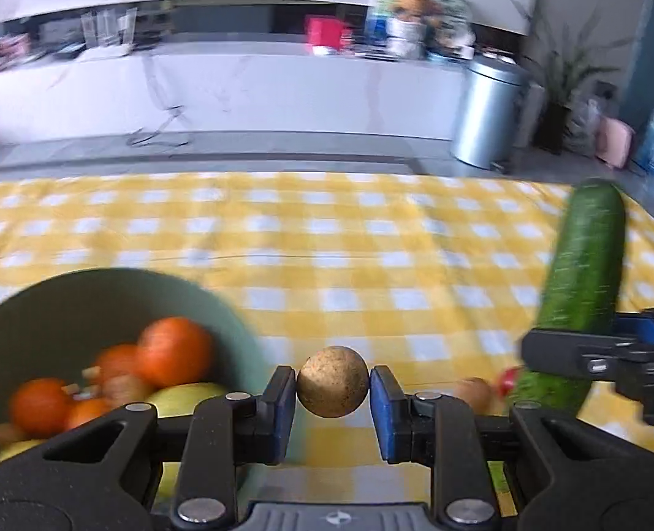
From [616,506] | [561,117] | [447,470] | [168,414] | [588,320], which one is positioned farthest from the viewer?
[561,117]

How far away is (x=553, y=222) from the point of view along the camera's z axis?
53.7 cm

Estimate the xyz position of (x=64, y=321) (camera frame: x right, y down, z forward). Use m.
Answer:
(-0.170, 0.036, 0.260)

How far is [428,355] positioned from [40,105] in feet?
5.613

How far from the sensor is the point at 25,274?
1.184 feet

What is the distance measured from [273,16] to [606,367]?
6.122 feet

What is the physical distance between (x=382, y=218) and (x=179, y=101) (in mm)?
1311

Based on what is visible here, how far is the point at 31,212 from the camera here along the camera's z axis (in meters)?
0.438

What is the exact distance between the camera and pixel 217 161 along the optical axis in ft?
4.739

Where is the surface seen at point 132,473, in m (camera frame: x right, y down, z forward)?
(-0.036, 0.038, 0.072)

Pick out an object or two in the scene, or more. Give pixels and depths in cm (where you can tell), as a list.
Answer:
- metal bin (488, 111): 149.9 cm
- yellow-green fruit (187, 399)
- tan fruit (476, 391)
- small round brown fruit (333, 381): 14.7 cm
- green bowl (89, 285): 26.2 cm

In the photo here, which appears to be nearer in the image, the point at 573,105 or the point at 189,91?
the point at 189,91

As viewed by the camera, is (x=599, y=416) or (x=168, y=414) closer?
(x=168, y=414)

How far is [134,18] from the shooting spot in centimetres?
148.4

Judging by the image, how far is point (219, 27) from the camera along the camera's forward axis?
5.385 ft

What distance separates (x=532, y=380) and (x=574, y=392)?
0.020m

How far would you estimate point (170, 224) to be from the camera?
44.6 centimetres

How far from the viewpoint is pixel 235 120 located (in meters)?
1.615
